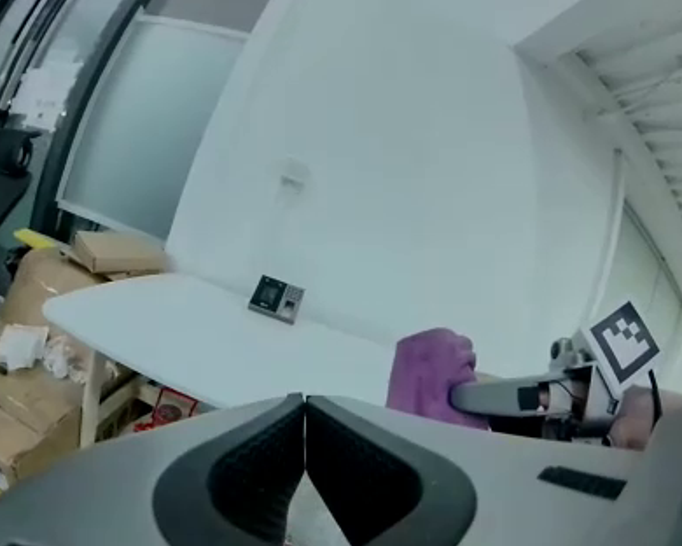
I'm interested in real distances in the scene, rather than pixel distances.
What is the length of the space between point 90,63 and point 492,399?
81.00 inches

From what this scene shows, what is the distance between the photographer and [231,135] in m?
0.86

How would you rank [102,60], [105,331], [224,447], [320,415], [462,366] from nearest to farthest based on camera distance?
[224,447], [320,415], [462,366], [105,331], [102,60]

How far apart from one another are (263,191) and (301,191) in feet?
0.48

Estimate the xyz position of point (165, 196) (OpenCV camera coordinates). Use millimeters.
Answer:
(-898, -404, 1153)

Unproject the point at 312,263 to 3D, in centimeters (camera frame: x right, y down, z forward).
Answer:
(-11.0, -3.7, 101.2)

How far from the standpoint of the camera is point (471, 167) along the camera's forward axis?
1111mm

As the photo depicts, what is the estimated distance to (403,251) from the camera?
1083mm

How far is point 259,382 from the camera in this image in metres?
0.43

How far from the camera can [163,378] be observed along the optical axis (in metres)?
0.32

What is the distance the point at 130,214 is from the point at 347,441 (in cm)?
157.8

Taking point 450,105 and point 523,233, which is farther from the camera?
point 523,233

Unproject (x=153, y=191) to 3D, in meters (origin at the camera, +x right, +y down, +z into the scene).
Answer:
(-0.970, -0.437, 1.136)

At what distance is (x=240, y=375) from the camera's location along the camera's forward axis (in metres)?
0.42

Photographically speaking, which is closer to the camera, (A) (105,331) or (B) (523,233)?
(A) (105,331)

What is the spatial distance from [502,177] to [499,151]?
126 millimetres

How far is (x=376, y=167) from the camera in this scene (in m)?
1.02

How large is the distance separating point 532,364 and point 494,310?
0.53 m

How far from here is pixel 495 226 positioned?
1.18 metres

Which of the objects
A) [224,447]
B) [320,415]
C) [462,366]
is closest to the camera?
[224,447]

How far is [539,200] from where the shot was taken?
4.029 feet

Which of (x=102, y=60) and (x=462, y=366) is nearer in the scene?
(x=462, y=366)

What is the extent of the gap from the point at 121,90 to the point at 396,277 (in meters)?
1.80
